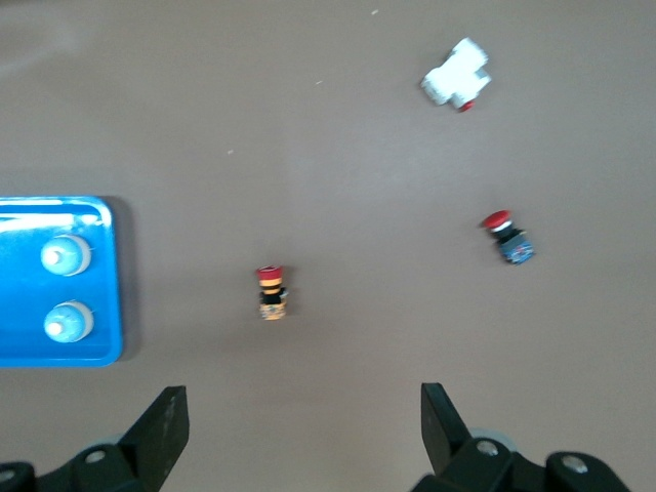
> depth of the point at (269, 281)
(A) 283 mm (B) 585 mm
B
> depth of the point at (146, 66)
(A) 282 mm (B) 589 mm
B
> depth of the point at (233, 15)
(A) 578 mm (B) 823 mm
A
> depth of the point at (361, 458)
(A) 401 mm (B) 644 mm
B
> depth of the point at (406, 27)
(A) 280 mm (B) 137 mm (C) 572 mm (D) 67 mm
C
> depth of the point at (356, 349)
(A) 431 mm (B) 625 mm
B
